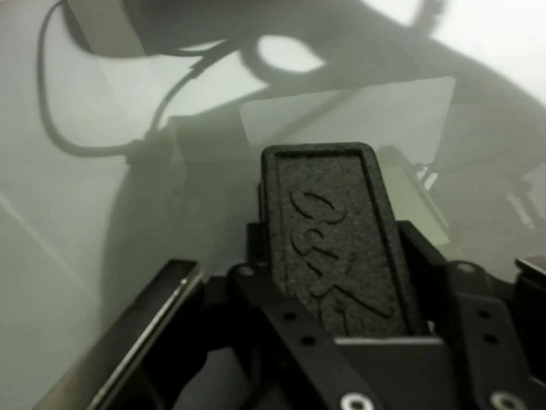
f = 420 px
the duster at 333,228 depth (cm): 15.7
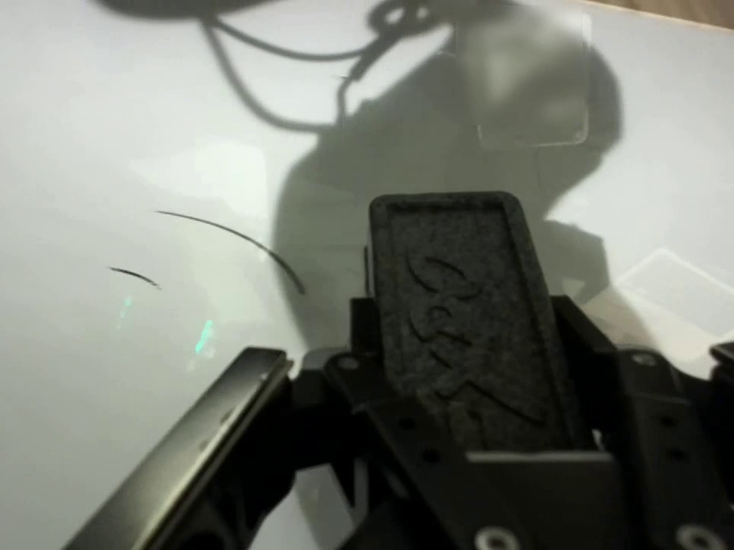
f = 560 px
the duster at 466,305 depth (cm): 15.7
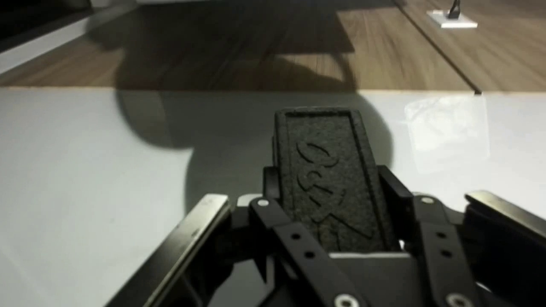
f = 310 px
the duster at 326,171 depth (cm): 15.4
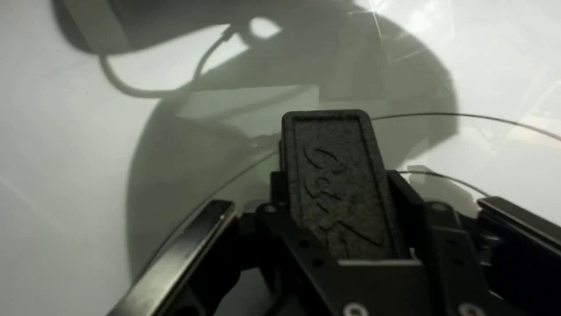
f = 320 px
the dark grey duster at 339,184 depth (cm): 14.9
